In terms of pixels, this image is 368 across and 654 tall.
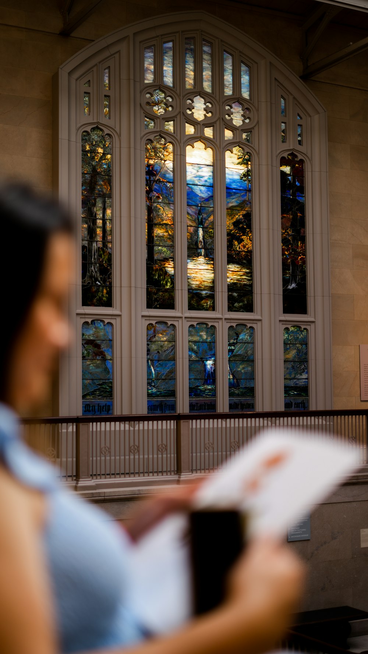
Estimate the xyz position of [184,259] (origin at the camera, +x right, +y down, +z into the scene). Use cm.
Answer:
(1, -145, 1391)

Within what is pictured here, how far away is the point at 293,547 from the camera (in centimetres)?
1091

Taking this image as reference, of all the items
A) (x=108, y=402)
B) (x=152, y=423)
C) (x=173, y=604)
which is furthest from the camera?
(x=108, y=402)

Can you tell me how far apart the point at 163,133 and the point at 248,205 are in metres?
2.50

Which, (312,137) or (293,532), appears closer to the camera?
(293,532)

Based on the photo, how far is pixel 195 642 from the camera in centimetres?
82

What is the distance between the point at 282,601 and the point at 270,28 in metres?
16.5

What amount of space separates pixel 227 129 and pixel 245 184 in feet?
4.32

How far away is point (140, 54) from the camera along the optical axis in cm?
1370

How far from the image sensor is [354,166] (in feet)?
53.1

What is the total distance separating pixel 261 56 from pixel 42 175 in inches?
227

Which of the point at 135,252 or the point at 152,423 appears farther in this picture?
the point at 135,252

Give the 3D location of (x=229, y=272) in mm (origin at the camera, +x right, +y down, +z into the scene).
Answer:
(1002, -1218, 14391)

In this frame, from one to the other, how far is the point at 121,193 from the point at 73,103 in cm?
201

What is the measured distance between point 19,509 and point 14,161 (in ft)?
43.3

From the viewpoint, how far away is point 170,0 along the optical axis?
46.9 feet

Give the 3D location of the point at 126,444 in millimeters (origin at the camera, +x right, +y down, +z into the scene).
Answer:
(-1121, 2284, 12602)

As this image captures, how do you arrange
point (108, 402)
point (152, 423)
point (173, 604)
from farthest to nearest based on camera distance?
point (108, 402)
point (152, 423)
point (173, 604)

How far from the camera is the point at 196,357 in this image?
1401cm

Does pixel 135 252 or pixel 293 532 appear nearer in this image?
pixel 293 532

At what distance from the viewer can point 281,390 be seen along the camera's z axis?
1445 cm

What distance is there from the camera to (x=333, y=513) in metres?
11.3

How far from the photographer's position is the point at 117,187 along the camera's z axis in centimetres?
1343
